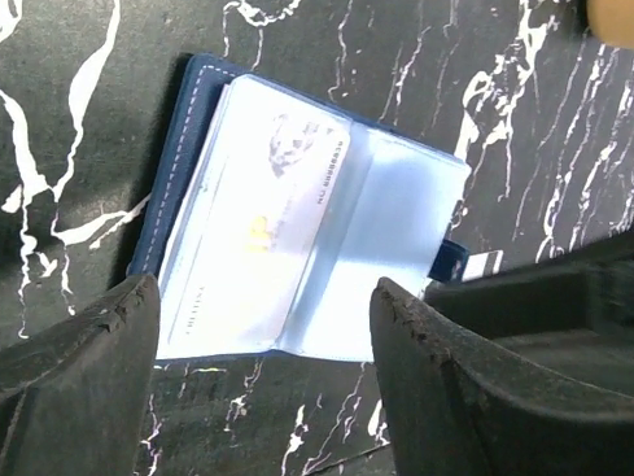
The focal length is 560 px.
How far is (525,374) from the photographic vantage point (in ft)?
0.277

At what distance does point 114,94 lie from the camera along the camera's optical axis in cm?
15.2

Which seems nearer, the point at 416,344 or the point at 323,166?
the point at 416,344

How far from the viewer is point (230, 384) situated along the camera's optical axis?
0.745 feet

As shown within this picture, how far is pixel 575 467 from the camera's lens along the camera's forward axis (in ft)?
0.177

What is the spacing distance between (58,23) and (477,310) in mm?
153

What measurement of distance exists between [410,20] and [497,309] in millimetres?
119

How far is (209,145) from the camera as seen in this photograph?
16.9 cm

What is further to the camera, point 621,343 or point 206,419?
point 206,419

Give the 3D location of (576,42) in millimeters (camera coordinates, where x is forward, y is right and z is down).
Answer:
(332, 150, -114)

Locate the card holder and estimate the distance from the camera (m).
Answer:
(380,238), 0.239 m

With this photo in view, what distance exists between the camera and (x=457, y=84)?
0.868 ft

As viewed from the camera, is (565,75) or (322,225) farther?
(565,75)

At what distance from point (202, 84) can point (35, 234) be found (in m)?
0.064

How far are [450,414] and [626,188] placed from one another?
46.8 centimetres

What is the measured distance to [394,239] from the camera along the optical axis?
245 millimetres

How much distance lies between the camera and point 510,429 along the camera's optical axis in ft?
0.212

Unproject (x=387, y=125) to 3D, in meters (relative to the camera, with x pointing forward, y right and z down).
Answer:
(0.239, 0.029, -0.048)
